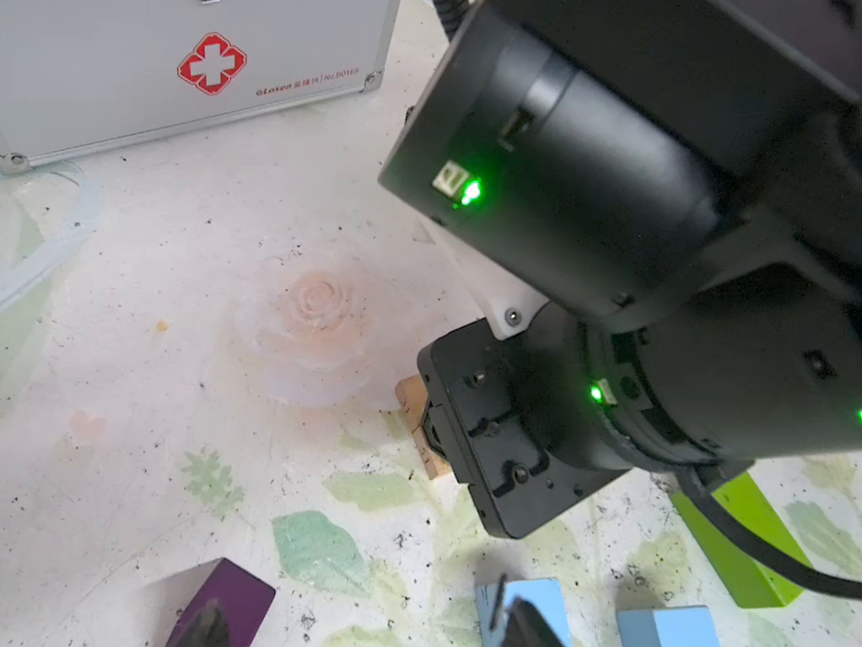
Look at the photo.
How far into the scene is the light-blue cube seen at (672, 645), counting from the camera?
=> 10.0 in
Side offset from my fingertips to the purple block?
=> 2.0 in to the left
Gripper-to-light-blue cube seen at (672, 645) alignment offset, please.
=> 5.4 in to the right / 5.9 in down
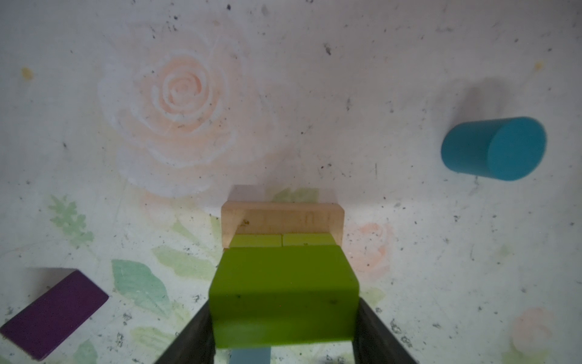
How far into the scene is the lime-green block seen at (283, 294), counting from the camera?
=> 3.2 in
Side offset from my fingertips to the green block seen at (292, 239)?
=> 0.2 in to the right
Gripper-to-lime-green block seen at (283, 294) alignment offset, please.
=> 0.0 in to the right / 0.7 in up
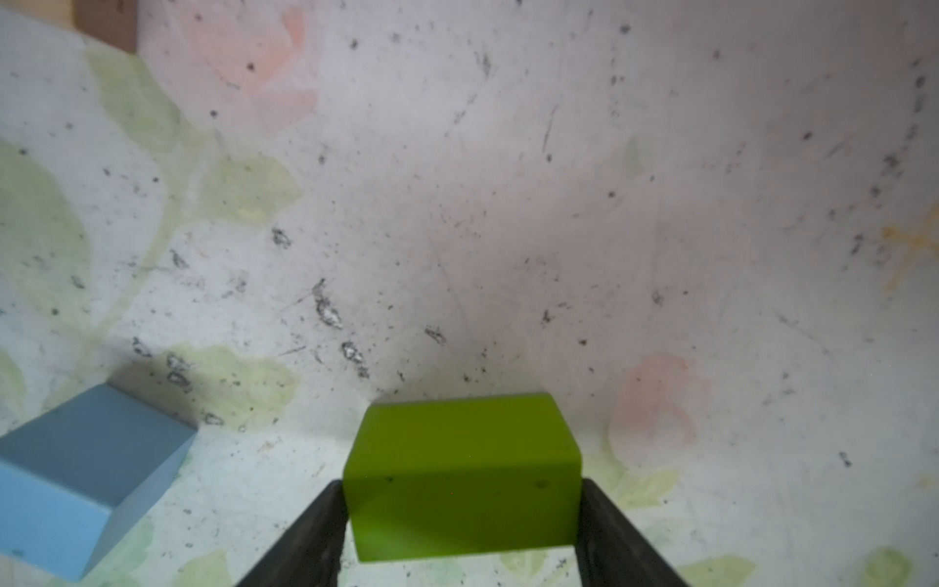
How far into the scene is the light-blue cube, counting from the camera?
=> 3.4 in
Side offset from my fingertips to the light-blue cube?
=> 3.7 in to the left
Gripper-to-lime-green block alignment offset, please.
=> 0.1 in to the right / 0.6 in up
